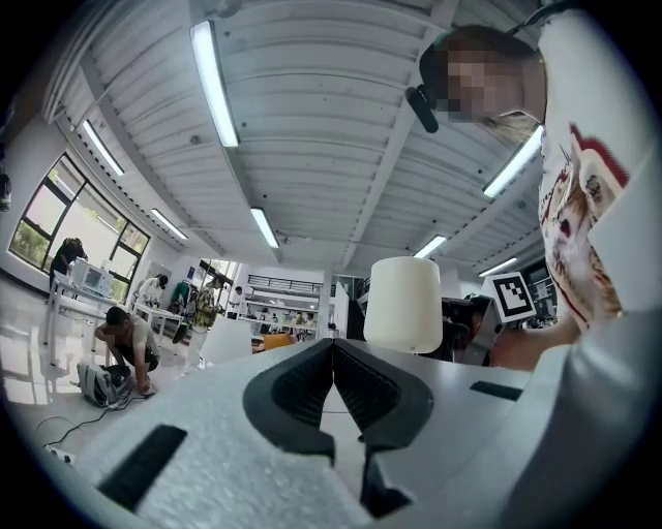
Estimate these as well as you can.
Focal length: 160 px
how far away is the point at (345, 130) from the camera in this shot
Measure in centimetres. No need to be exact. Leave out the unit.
136
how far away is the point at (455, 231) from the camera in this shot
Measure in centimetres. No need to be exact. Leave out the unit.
261
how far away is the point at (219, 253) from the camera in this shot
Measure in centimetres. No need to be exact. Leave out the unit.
417
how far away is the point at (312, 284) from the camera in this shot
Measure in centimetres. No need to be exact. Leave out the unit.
536
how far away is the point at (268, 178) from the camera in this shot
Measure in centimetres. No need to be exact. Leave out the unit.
199
